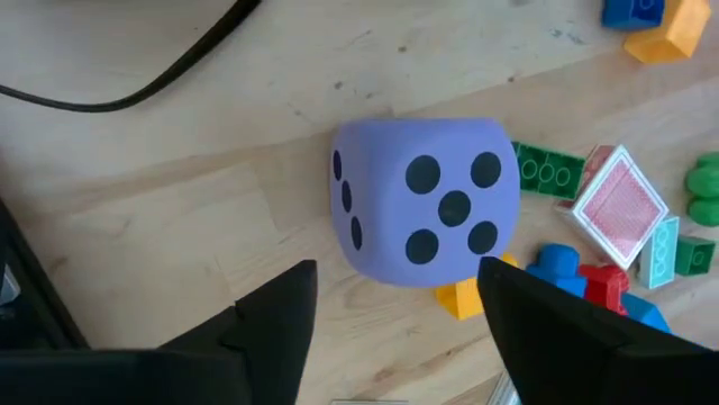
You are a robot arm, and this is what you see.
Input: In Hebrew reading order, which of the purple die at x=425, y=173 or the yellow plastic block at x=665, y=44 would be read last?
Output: The purple die.
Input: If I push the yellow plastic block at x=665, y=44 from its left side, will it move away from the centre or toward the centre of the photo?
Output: Away from the centre.
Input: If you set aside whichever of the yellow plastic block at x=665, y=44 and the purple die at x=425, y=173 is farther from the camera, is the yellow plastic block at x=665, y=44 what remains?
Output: No.
